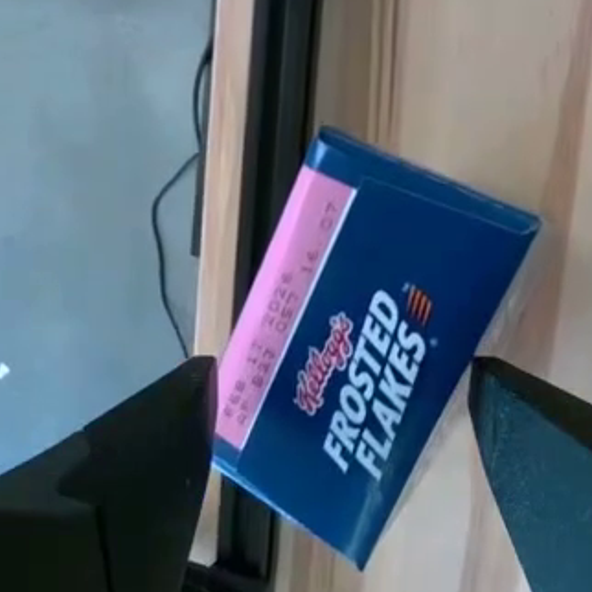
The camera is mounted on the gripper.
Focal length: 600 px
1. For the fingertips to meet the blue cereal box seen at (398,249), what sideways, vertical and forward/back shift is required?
right by 0.8 cm, up by 2.4 cm, forward by 0.7 cm
